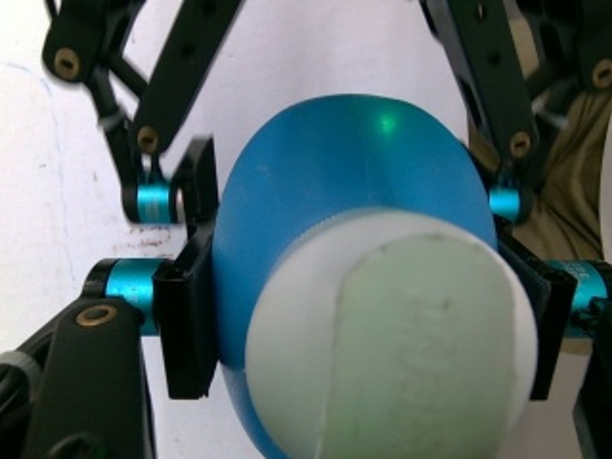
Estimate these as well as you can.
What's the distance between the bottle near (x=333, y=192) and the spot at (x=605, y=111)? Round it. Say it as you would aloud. Forty-seven centimetres.
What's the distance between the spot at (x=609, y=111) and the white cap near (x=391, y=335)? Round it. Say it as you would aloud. Forty-eight centimetres.
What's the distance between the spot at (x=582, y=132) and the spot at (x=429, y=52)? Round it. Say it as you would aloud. Twenty-four centimetres.
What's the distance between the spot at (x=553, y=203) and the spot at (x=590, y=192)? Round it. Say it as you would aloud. Four centimetres.
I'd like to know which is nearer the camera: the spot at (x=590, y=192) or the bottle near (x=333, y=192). The bottle near (x=333, y=192).
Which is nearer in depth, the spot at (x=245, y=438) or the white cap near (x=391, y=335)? The white cap near (x=391, y=335).
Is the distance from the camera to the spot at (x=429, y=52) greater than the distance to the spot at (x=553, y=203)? No.
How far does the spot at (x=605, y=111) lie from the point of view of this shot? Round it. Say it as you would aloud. Forty-one centimetres.
